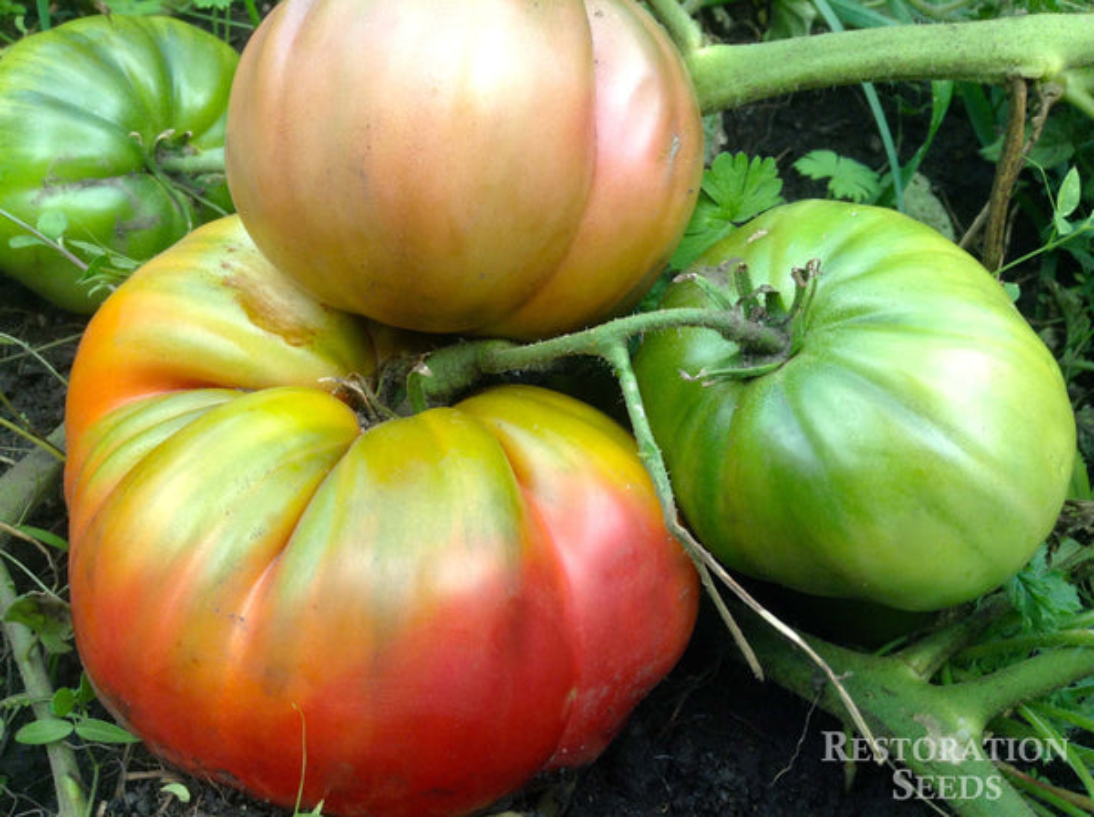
Determine the length of the plant stem at (586,341).
Answer:
3.3 inches
I'm about to grab the tomato calyx at (759,312). How wide is it?
Answer:
1.4 inches
the tomato at (866,416) how wide
Answer:
3.7 inches
Please compute the straight-line distance between the tomato at (866,416) and the tomato calyx at (759,312).
Answer:
1.4 inches
